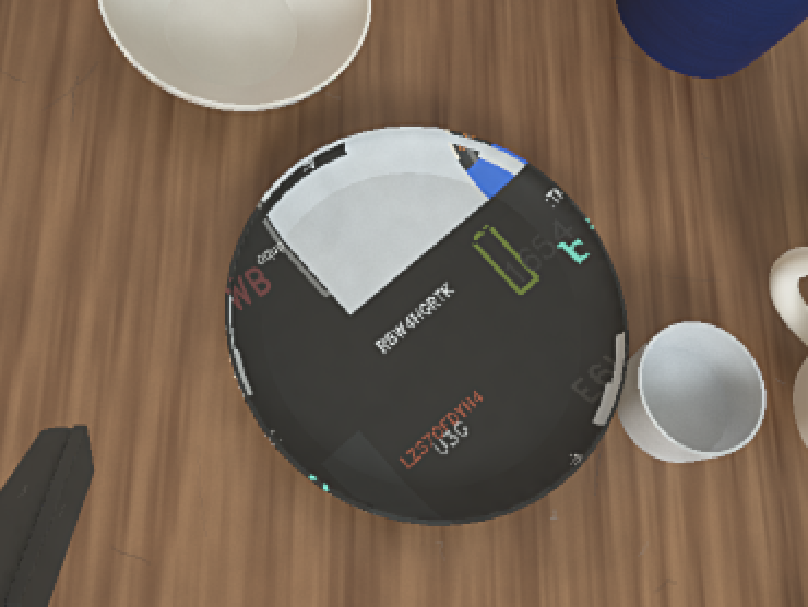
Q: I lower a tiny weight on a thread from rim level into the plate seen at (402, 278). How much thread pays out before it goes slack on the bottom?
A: ~0.4 in
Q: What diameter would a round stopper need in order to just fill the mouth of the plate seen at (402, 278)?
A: ~5.4 in
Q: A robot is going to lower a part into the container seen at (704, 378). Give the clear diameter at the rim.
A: ~1.7 in
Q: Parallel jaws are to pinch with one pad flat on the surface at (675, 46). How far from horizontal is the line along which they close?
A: ~5°
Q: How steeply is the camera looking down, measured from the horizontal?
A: ~68°
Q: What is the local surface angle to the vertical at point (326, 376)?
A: ~90°
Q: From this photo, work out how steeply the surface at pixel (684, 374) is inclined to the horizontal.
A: ~0°
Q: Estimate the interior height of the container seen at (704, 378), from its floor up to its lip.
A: ~0.8 in
